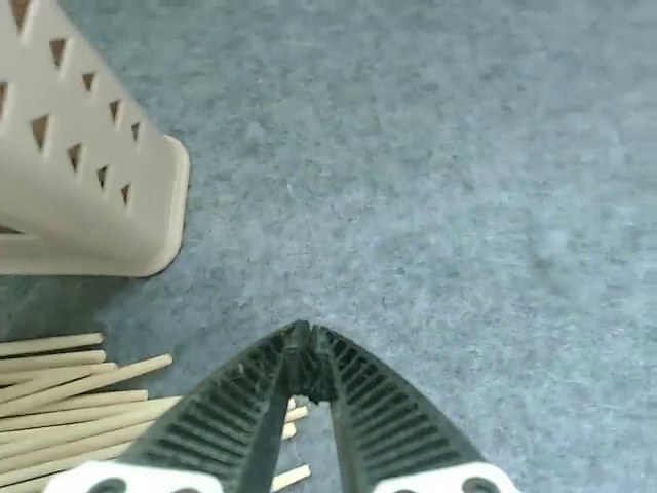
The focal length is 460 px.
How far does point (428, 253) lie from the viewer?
20.9 centimetres

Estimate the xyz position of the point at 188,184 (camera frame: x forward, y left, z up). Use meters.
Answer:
(0.226, 0.074, 0.031)

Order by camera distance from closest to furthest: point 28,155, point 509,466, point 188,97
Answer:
point 28,155 → point 509,466 → point 188,97

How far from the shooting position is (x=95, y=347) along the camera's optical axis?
0.21m

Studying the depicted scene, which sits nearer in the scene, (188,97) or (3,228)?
(3,228)

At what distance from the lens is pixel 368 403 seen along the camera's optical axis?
97 millimetres

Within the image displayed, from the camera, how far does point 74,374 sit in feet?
0.65

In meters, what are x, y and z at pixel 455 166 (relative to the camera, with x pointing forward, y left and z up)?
(0.220, -0.055, 0.038)

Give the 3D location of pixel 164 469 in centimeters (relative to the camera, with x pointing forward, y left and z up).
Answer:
(7.3, 2.8, -3.5)

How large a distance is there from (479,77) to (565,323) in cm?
12.5

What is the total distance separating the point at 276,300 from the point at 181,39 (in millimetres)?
153

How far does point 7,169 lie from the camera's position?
0.397ft

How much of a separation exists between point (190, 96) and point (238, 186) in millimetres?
59

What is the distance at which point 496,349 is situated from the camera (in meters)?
0.20

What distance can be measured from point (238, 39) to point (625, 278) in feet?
0.73

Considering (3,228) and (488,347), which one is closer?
(3,228)

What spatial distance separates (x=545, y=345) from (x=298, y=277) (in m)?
0.11

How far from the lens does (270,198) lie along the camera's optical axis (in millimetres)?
221

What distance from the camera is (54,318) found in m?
0.21

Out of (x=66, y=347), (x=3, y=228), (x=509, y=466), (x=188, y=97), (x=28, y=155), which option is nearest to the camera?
(x=28, y=155)

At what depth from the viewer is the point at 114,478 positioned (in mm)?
70

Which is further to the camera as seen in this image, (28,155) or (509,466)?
(509,466)

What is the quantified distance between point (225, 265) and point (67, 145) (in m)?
0.09
